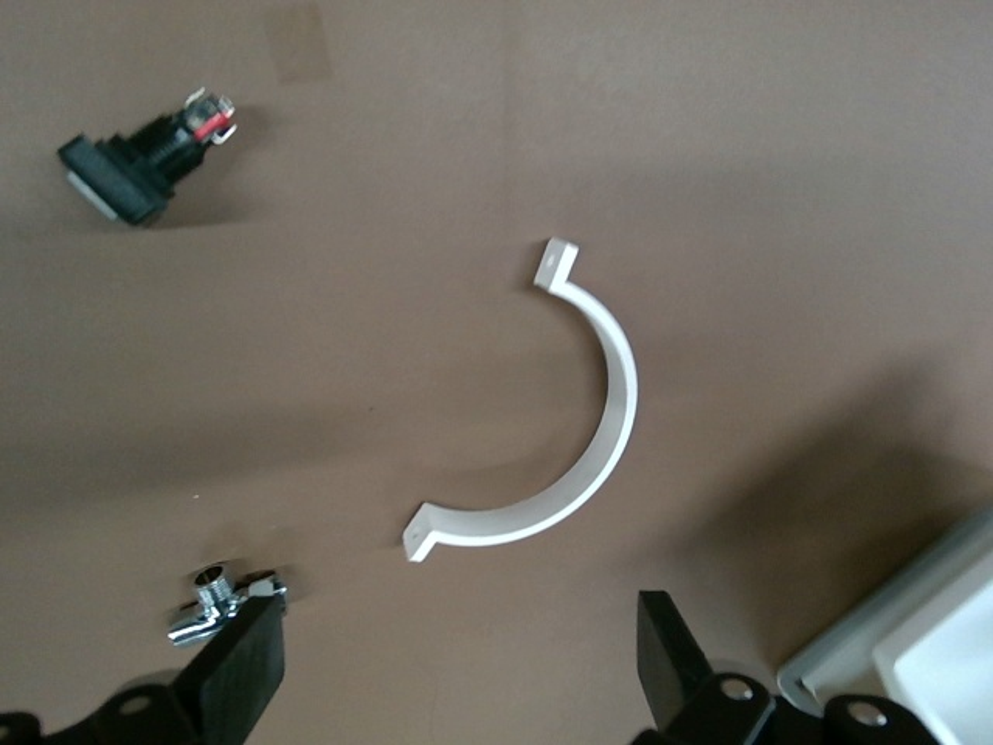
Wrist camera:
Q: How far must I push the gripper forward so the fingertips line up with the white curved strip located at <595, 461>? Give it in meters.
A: About 0.196 m
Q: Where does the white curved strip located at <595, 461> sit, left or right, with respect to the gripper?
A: Right
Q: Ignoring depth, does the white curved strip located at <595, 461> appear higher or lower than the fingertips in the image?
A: Higher
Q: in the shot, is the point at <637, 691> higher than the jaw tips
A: No
